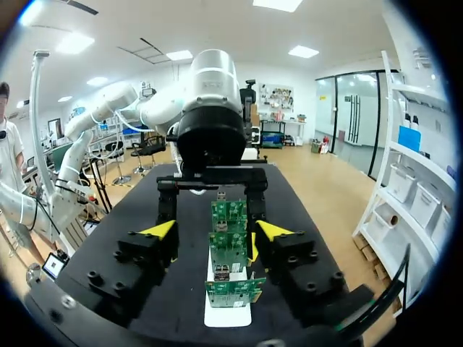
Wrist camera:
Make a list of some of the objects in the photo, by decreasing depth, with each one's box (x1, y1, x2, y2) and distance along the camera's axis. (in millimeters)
tool pegboard: [258, 83, 294, 118], 3796 mm
black office chair: [131, 141, 150, 175], 2967 mm
black office chair: [140, 135, 166, 168], 2531 mm
black office chair: [105, 141, 132, 184], 2413 mm
green circuit board: [209, 200, 248, 273], 200 mm
green circuit board: [205, 278, 266, 308], 138 mm

